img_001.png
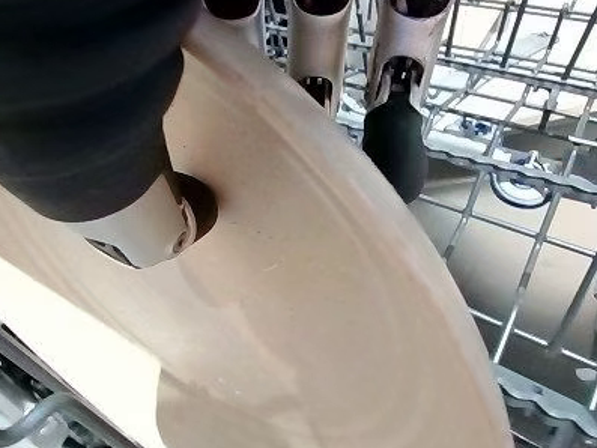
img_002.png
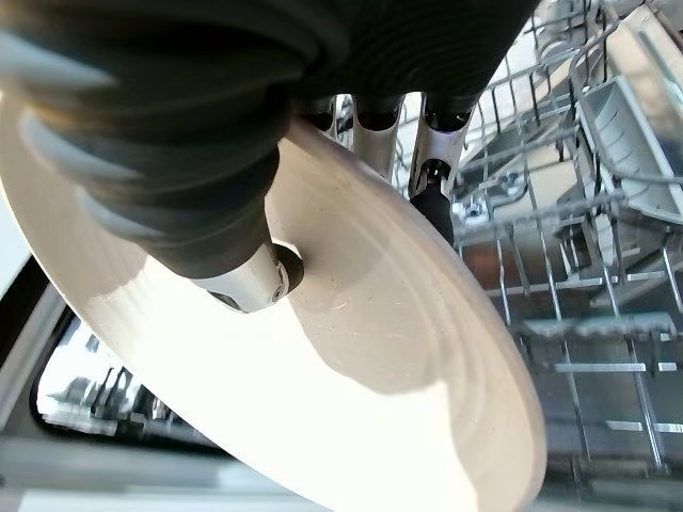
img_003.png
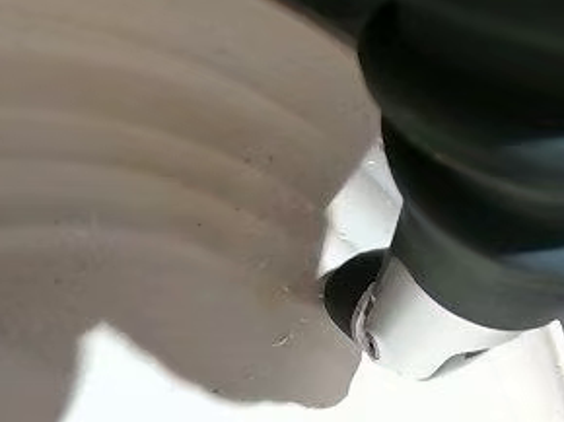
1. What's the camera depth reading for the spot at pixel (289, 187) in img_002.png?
Looks like 12.4 cm.
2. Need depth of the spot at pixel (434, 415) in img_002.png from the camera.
Around 14.3 cm.
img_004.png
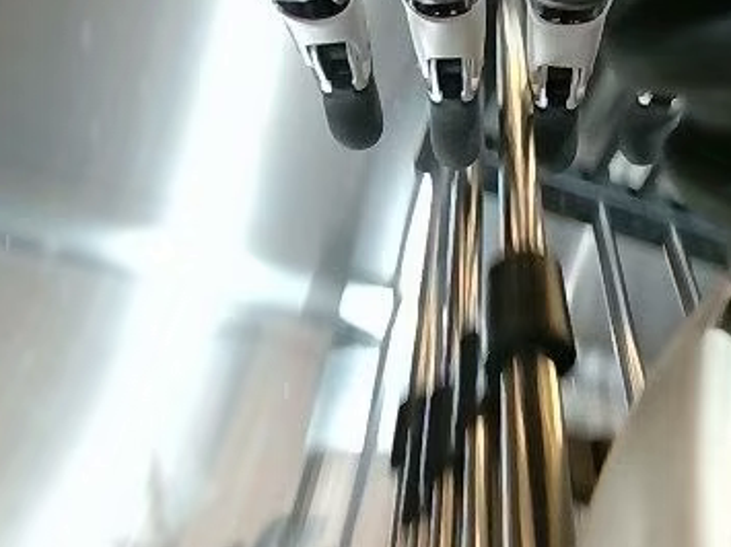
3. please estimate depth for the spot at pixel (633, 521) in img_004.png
8.6 cm, roughly.
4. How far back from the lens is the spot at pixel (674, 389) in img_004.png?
About 9.1 cm.
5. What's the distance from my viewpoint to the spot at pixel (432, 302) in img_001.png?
Depth: 9.1 cm.
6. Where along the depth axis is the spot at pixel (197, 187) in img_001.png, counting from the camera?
Estimated at 11.9 cm.
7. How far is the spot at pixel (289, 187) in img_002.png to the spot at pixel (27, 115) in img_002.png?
Just about 8.0 cm.
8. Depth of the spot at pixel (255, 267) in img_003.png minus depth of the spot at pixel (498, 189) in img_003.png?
6.7 cm.
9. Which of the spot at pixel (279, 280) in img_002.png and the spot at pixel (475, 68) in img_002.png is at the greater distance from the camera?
The spot at pixel (279, 280) in img_002.png, I'd say.
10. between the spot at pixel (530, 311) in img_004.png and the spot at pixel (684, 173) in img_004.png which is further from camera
The spot at pixel (530, 311) in img_004.png is deeper.
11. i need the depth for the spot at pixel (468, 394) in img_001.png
About 10.1 cm.
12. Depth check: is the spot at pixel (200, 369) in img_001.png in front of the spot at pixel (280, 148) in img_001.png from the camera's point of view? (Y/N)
N
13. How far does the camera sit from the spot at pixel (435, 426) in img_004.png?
I'd say 13.5 cm.
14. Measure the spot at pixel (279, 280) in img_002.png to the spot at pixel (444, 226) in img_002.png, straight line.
5.9 cm or so.
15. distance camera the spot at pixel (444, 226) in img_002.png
The depth is 11.5 cm.
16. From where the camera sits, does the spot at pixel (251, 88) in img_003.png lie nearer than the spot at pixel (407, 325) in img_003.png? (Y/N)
N
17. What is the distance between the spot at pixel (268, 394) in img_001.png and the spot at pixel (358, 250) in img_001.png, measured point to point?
Straight line: 9.8 cm.
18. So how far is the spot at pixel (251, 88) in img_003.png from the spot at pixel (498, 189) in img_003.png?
6.9 cm or so.
